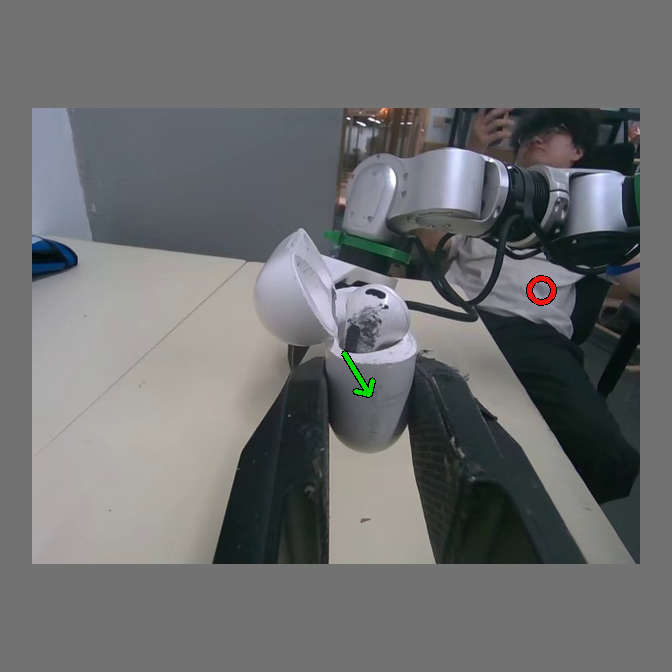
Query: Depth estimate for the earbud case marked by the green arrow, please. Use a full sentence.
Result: From the lens, the earbud case marked by the green arrow is about 3.1 inches away.
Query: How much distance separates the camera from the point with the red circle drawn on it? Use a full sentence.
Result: The camera sees the point with the red circle drawn on it at a depth of 38.4 inches.
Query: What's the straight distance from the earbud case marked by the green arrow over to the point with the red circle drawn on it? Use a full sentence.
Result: Between the earbud case marked by the green arrow and the point with the red circle drawn on it, the distance is 41.2 inches.
